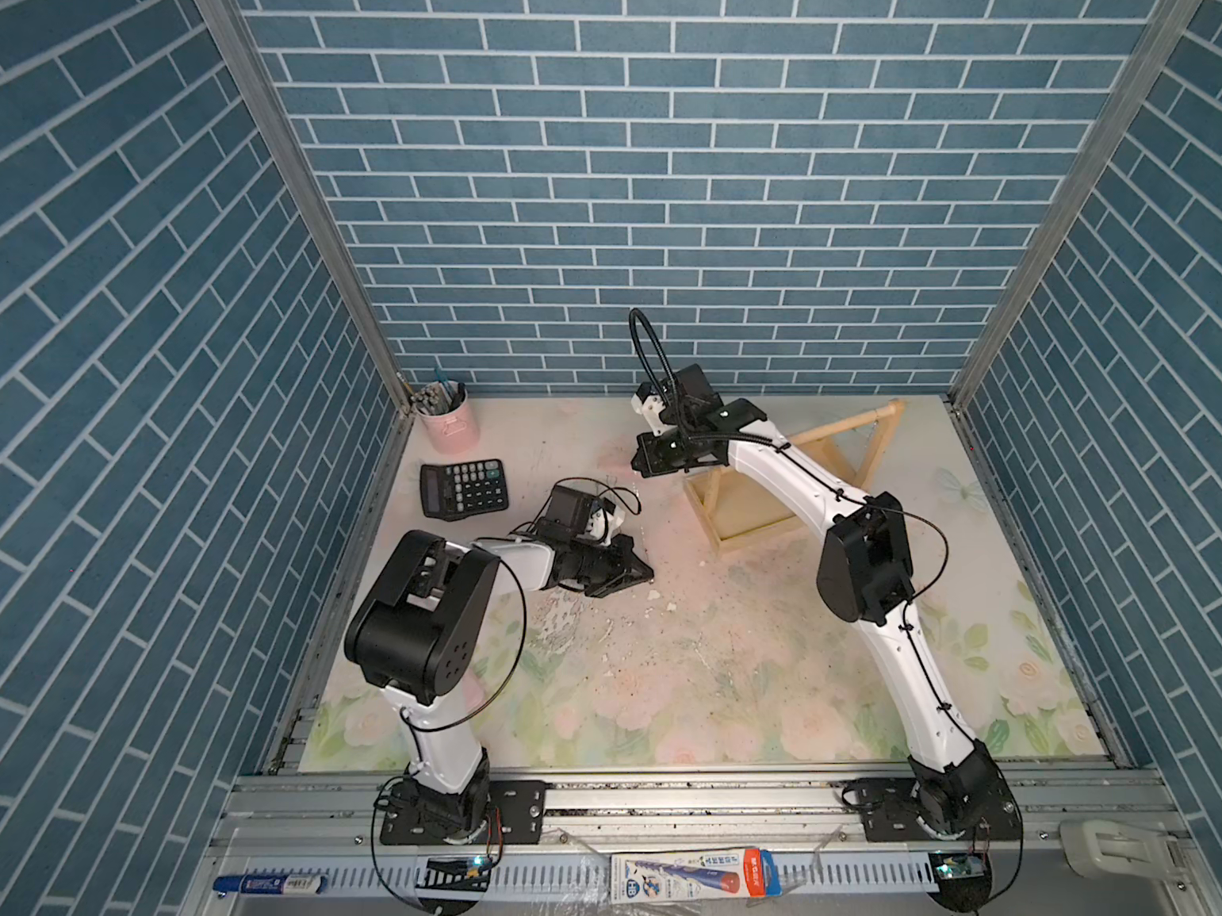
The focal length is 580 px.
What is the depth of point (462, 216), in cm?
95.9
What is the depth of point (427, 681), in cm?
48.6
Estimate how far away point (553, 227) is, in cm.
97.7
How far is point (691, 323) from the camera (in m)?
1.12
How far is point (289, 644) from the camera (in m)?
0.90
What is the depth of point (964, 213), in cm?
95.9
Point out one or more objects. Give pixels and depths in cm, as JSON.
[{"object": "pens in pink cup", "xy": [444, 395], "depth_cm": 108.8}, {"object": "pink pen holder cup", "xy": [455, 431], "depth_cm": 107.1}, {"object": "wooden jewelry display stand", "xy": [737, 512], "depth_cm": 102.6}, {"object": "black desk calculator", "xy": [450, 490], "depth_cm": 105.1}]
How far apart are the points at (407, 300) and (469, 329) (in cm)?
11.9
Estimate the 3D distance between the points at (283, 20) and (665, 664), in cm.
101.6
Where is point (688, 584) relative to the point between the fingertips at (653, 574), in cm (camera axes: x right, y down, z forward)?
5.9, 2.0, 2.1
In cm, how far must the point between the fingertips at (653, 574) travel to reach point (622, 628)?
9.6
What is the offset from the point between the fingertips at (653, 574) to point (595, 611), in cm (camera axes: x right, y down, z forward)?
-9.1, 5.6, -0.9
